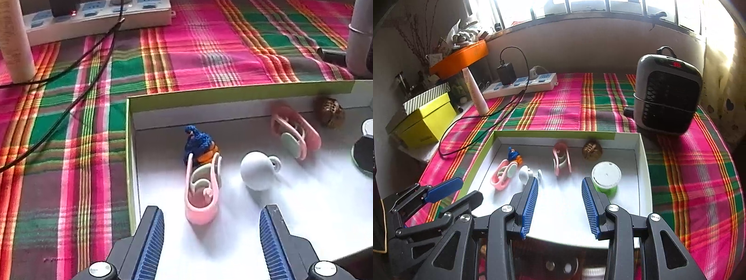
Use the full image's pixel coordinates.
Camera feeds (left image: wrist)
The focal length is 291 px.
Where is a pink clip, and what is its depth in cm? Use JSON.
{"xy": [201, 192], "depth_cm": 18.2}
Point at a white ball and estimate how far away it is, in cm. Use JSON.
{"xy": [258, 170], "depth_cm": 18.6}
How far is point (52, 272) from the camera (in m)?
0.15
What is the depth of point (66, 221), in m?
0.17
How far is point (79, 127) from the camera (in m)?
0.23
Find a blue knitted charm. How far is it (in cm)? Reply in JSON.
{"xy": [198, 144], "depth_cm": 20.1}
